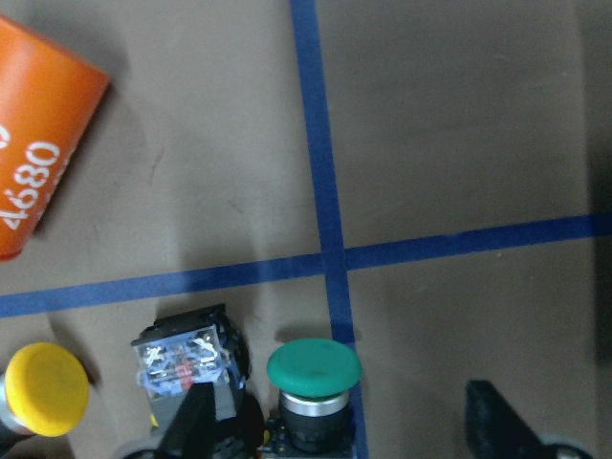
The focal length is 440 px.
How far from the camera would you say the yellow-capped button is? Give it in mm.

177 mm

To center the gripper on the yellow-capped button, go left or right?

left

